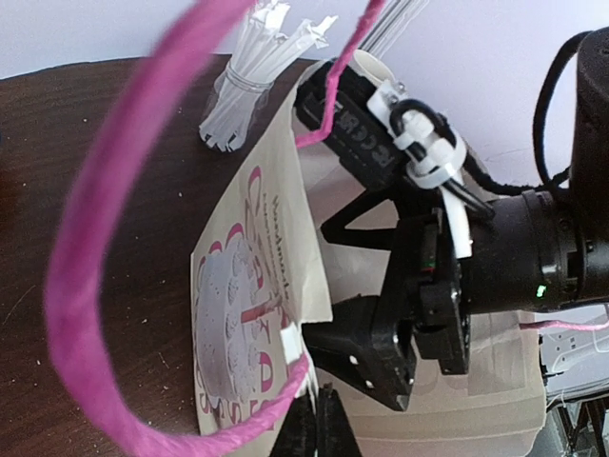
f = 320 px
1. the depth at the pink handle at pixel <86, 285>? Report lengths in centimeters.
Approximately 26.6 cm.
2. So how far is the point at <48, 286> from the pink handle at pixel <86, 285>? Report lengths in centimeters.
Approximately 4.3 cm.
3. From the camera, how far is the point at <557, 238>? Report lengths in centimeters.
Approximately 10.8 cm.
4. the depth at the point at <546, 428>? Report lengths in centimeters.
Approximately 53.8 cm.
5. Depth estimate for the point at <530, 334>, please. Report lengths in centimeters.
Approximately 16.5 cm.
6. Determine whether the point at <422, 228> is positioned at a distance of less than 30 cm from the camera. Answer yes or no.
Yes.
